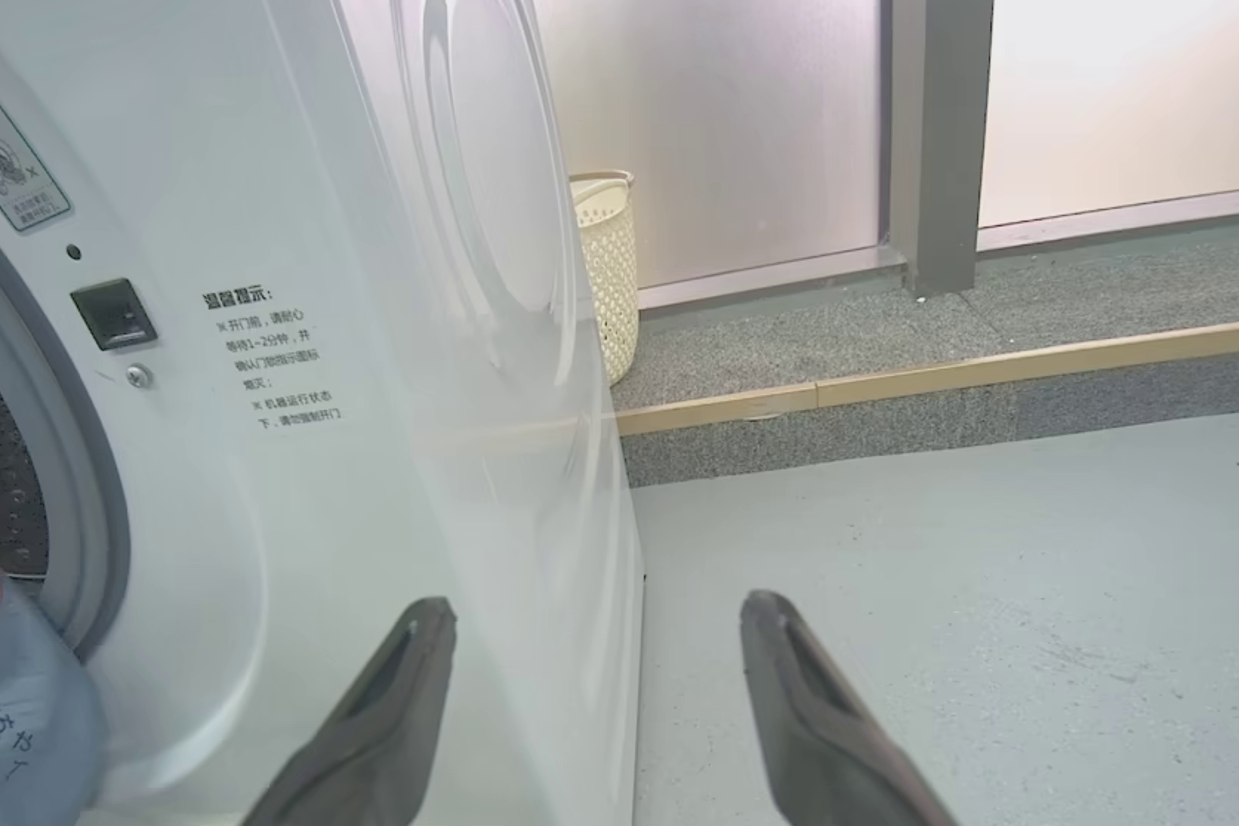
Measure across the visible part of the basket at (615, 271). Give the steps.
Actual size ≈ 25.8 cm
Edge pixels: (600, 171), (630, 366)
Apparent size = √((630 - 600)² + (366 - 171)²) = 197 px
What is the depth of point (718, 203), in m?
1.175
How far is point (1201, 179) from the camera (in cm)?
104.9
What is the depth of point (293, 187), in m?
0.209
